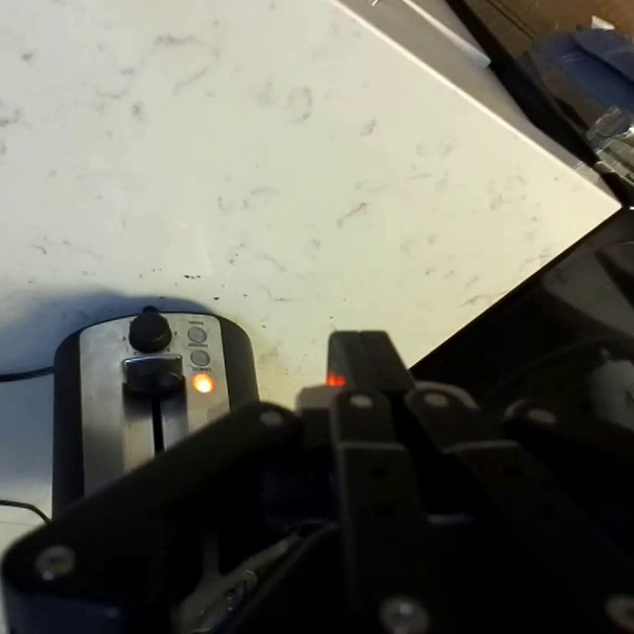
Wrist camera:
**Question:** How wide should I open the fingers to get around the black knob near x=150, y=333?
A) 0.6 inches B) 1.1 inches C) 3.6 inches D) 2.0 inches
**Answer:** B

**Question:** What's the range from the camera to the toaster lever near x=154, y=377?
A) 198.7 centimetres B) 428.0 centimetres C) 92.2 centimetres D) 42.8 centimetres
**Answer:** D

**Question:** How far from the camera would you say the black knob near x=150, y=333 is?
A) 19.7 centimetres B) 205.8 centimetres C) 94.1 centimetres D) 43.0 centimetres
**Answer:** D

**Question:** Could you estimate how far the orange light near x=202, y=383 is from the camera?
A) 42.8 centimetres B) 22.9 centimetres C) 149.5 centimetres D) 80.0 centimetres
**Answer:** A

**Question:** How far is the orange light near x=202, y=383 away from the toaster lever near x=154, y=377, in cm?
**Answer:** 3.2 centimetres

